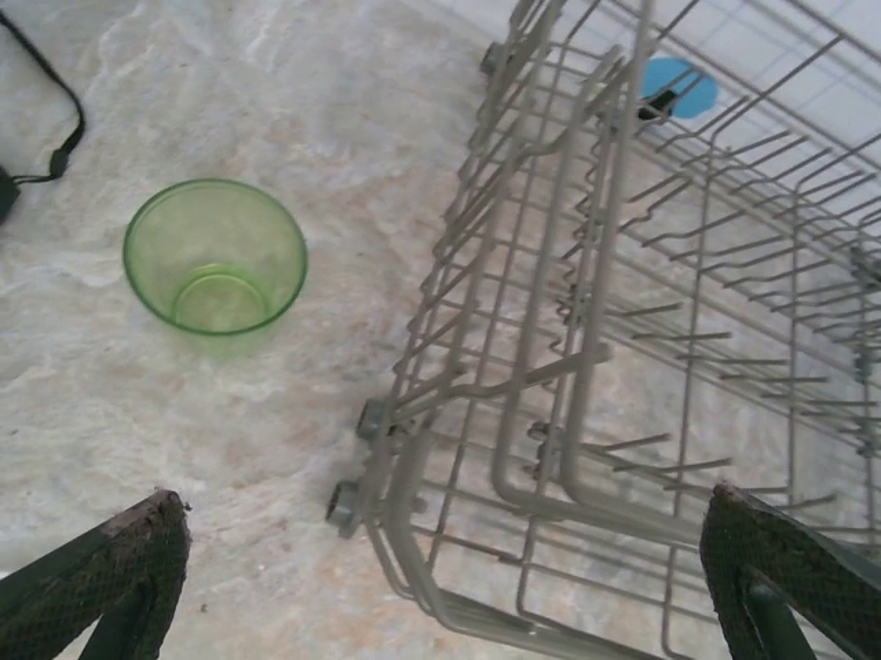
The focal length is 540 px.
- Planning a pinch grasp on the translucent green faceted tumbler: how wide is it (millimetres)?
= 82
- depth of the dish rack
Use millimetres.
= 460
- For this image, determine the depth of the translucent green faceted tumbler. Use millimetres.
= 346
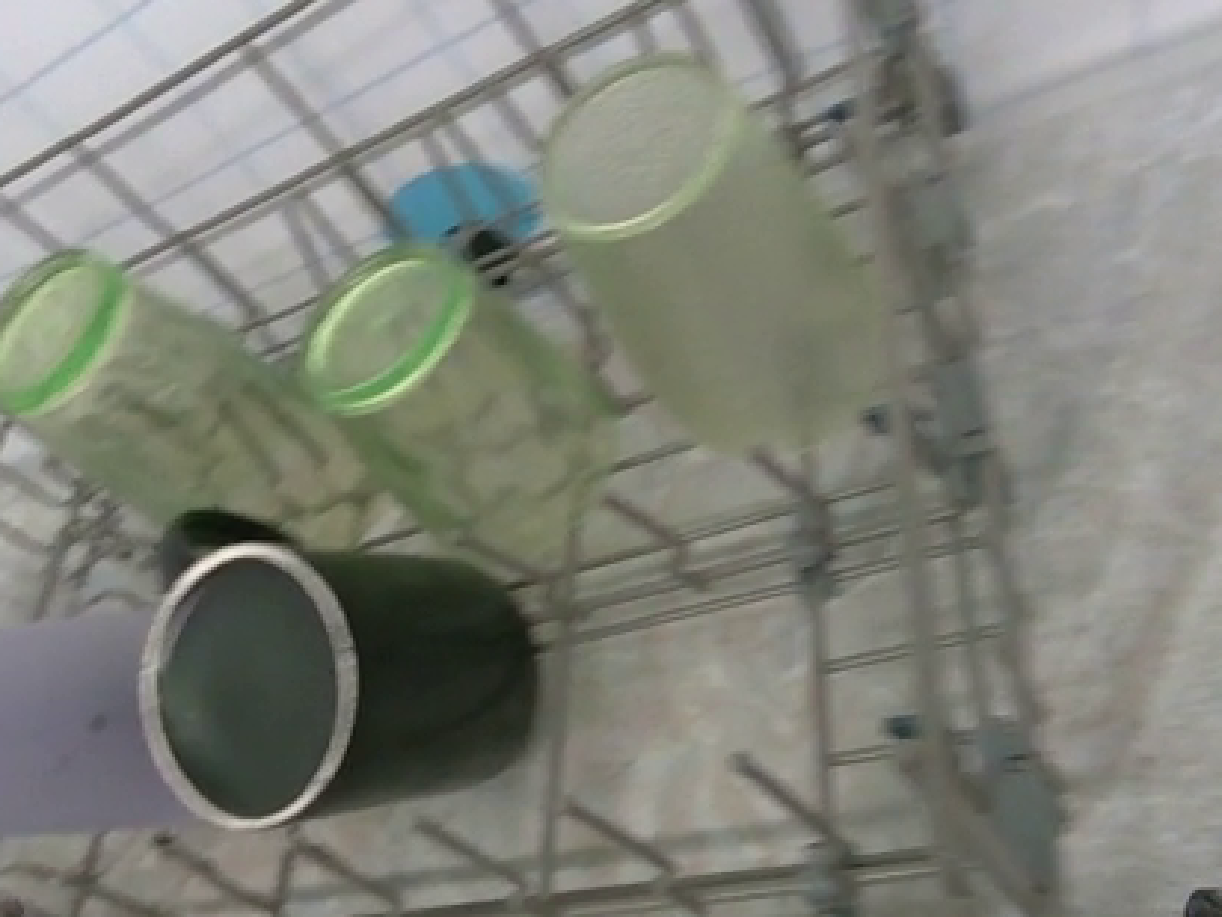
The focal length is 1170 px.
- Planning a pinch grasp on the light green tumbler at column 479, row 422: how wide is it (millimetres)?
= 70
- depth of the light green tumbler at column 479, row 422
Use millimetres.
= 370
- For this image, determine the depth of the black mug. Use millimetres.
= 314
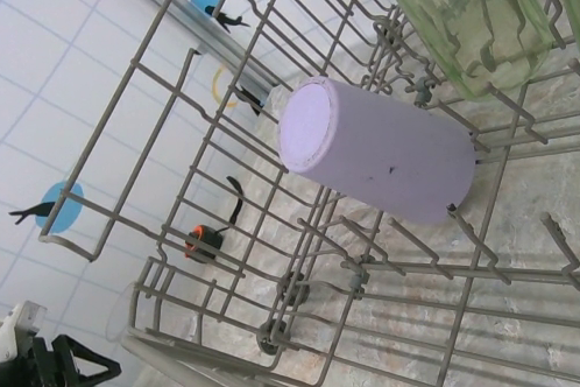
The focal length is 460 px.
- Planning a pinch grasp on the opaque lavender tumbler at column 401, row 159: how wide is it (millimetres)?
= 69
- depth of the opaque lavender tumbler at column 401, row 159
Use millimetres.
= 293
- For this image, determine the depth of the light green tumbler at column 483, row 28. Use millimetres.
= 300
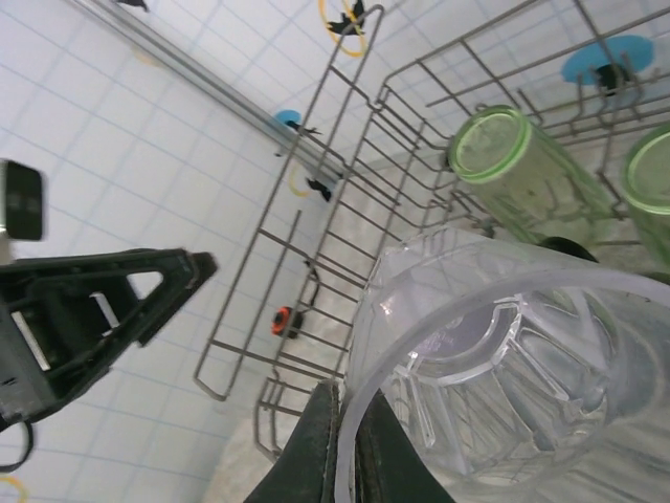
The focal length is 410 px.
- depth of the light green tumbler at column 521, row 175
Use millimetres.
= 288
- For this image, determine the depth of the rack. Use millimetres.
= 592
